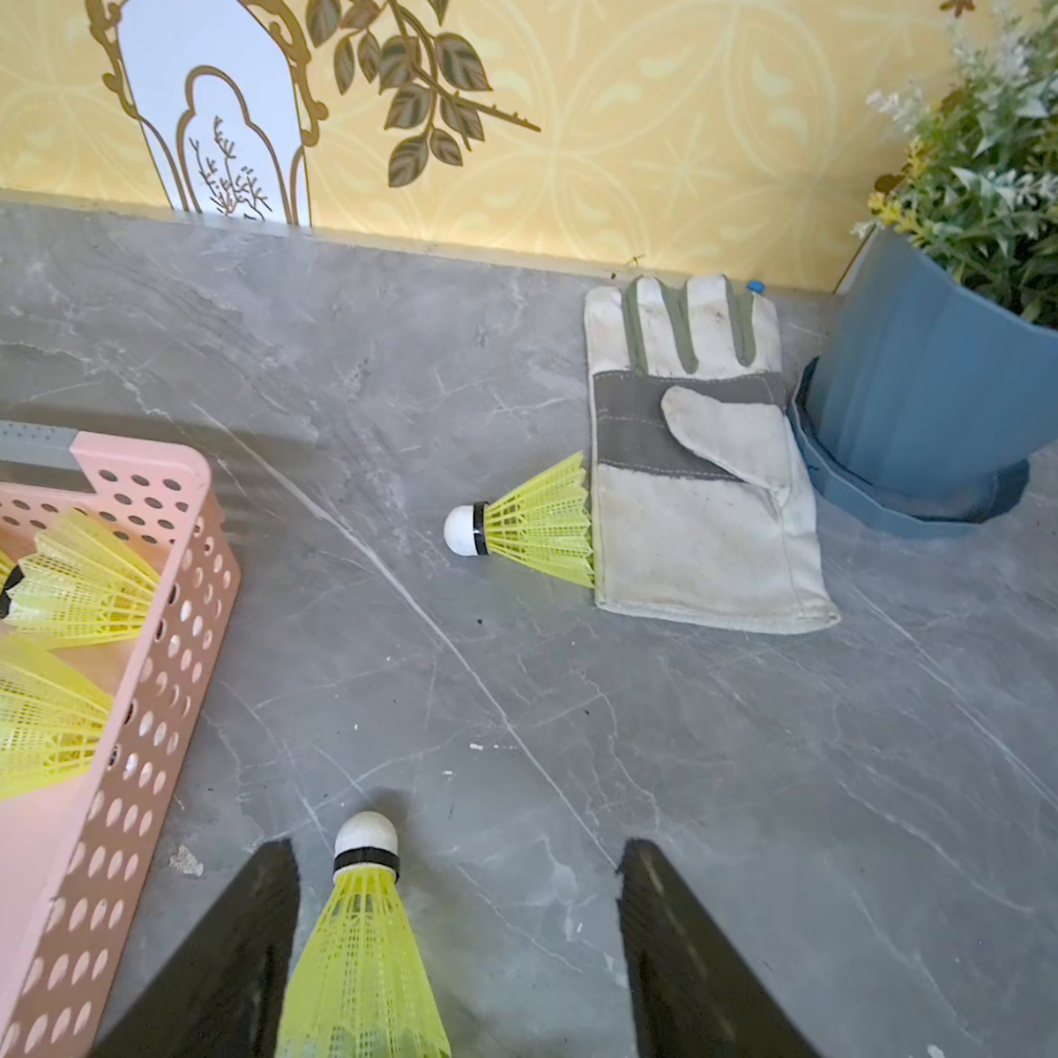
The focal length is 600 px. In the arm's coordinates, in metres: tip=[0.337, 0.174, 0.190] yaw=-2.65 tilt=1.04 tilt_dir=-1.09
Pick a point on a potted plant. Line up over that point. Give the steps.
Potted plant: at (1054, 266)
Going straight down, the gripper lands at: (441, 921)
Gap right in the image ≈ 0.262 m
Gap up in the image ≈ 0.226 m
Image right, in the arm's axes = (cos(yaw), sin(yaw)) = (cos(-2.65), sin(-2.65)) = (-0.882, -0.472)
Image up, in the arm's axes = (-sin(yaw), cos(yaw)) = (0.472, -0.882)
Move = gap right × image right + gap up × image up = 0.262 × (-0.882, -0.472) + 0.226 × (0.472, -0.882) = (-0.124, -0.323) m
Goal = tip + move = (0.337, 0.174) + (-0.124, -0.323) = (0.213, -0.149) m
Distance to move = √((-0.124)² + (-0.323)²) = 0.346 m
Already lined up (within 0.02 m)? 0.346 ≥ 0.02, so no
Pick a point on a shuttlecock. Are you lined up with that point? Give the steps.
Shuttlecock: at (530, 526)
Going straight down, the gripper lands at: (441, 921)
Gap right in the image ≈ 0.043 m
Gap up in the image ≈ 0.159 m
Image right, in the arm's axes = (cos(yaw), sin(yaw)) = (cos(-2.65), sin(-2.65)) = (-0.882, -0.472)
Image up, in the arm's axes = (-sin(yaw), cos(yaw)) = (0.472, -0.882)
Move = gap right × image right + gap up × image up = 0.043 × (-0.882, -0.472) + 0.159 × (0.472, -0.882) = (0.037, -0.161) m
Goal = tip + move = (0.337, 0.174) + (0.037, -0.161) = (0.374, 0.013) m
Distance to move = √(0.037² + (-0.161)²) = 0.165 m
Lined up (within 0.02 m)? 0.165 ≥ 0.02, so no
